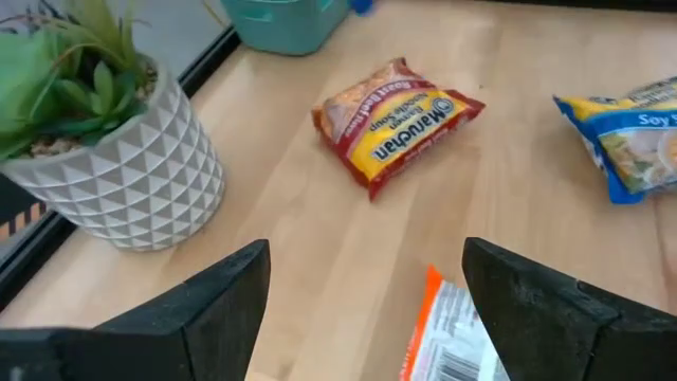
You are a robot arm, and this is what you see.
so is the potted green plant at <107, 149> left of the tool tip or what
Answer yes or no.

yes

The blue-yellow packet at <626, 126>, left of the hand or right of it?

right

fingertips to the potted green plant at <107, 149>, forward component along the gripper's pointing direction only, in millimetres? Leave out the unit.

109

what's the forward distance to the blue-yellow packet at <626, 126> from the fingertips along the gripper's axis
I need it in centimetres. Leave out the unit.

18.4

